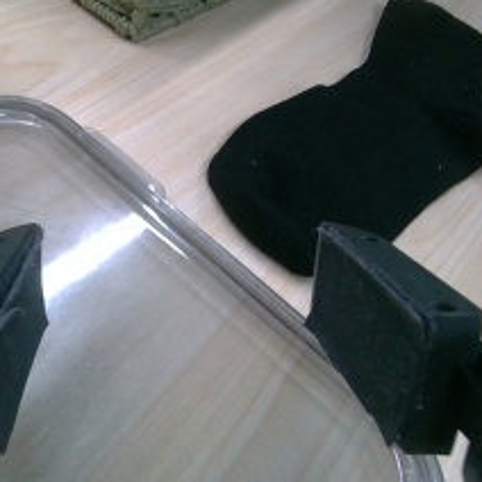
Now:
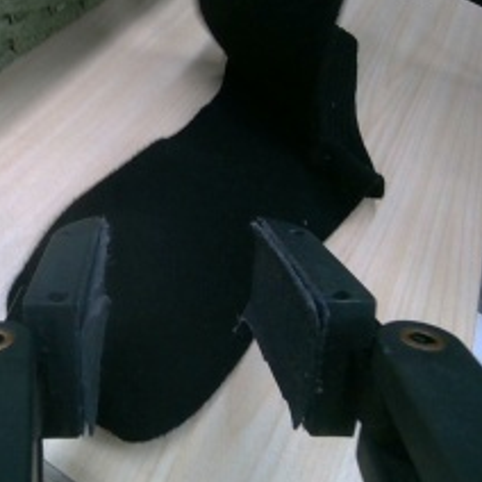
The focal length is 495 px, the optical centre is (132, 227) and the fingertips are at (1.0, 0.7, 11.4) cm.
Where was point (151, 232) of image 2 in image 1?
[315, 147]
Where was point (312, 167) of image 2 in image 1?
[447, 127]
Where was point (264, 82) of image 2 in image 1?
[410, 55]
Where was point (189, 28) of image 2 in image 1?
[339, 13]
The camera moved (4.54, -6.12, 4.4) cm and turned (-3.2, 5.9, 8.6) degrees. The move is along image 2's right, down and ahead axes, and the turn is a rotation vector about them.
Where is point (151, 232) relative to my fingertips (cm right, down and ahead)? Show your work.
Match in image 1: (315, 147)
Lens distortion: small
Without the rotation = (315, 147) rotated by (3.2, -5.9, -8.6) degrees = (245, 99)
Parallax in y = 99 − 232 = -133 px
Pixels from centre = 99 − 227 = -128 px
Depth = (focal length × move down − pixels from centre × move ahead) ÷ parallax = (495 × (-6.12) − (-128) × 4.4) ÷ (-133) = (-3029.4 − (-563.2)) ÷ (-133) = -2466.2 ÷ (-133) = 18.5 cm
Right of the camera = (x − centre x) × depth ÷ focal length = (151 − 132) × 18.5 ÷ 495 = 0.7 cm
Down from the camera = (y − centre y) × depth ÷ focal length = (232 − 227) × 18.5 ÷ 495 = 0.2 cm
Offset = (right, down, depth) − fingertips = (0.7, 0.2, 18.5) − (1.0, 0.7, 11.4) = (-0.3, -0.5, 7.1) cm
Would the fingertips close on that exact spot? no
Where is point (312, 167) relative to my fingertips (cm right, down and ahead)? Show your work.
Match in image 1: (447, 127)
Lens distortion: small
Without the rotation = (447, 127) rotated by (3.2, -5.9, -8.6) degrees = (364, 64)
Parallax in y = 64 − 167 = -103 px
Pixels from centre = 64 − 227 = -163 px
Depth = (focal length × move down − pixels from centre × move ahead) ÷ parallax = (495 × (-6.12) − (-163) × 4.4) ÷ (-103) = (-3029.4 − (-717.2)) ÷ (-103) = -2312.2 ÷ (-103) = 22.4 cm
Right of the camera = (x − centre x) × depth ÷ focal length = (312 − 132) × 22.4 ÷ 495 = 8.1 cm
Down from the camera = (y − centre y) × depth ÷ focal length = (167 − 227) × 22.4 ÷ 495 = -2.7 cm
Offset = (right, down, depth) − fingertips = (8.1, -2.7, 22.4) − (1.0, 0.7, 11.4) = (7.1, -3.4, 11.0) cm
Would the fingertips close on that exact spot? no
